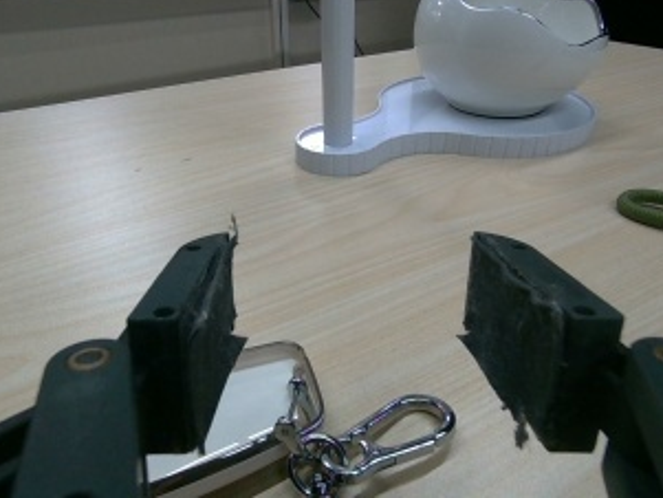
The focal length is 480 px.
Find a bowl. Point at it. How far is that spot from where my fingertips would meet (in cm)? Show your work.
Where the fingertips would meet: at (353, 265), depth ≈ 11.4 cm
Bowl: at (509, 36), depth ≈ 30.1 cm
Ahead = object depth − fingertip depth = 30.1 − 11.4 = 18.7 cm
Right of the fingertips ≈ 11.5 cm
Down from the fingertips ≈ -13.3 cm
Straight-line distance = √(ahead² + right² + down²) = √(18.7² + 11.5² + (-13.3)²) = 25.7 cm
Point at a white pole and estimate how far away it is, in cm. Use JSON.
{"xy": [340, 111], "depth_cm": 30.6}
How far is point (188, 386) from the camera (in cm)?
7.1
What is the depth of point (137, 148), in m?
0.35
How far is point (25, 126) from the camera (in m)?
0.40
